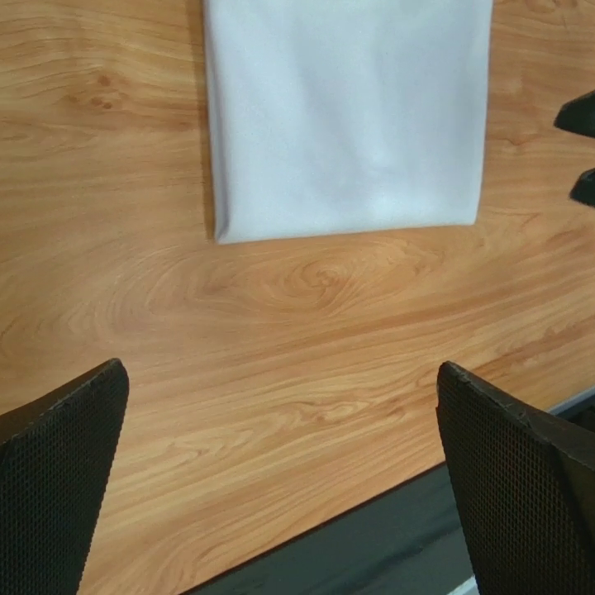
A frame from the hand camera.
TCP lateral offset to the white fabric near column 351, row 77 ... Right: 3.9cm
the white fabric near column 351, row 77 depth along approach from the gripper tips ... 22.2cm
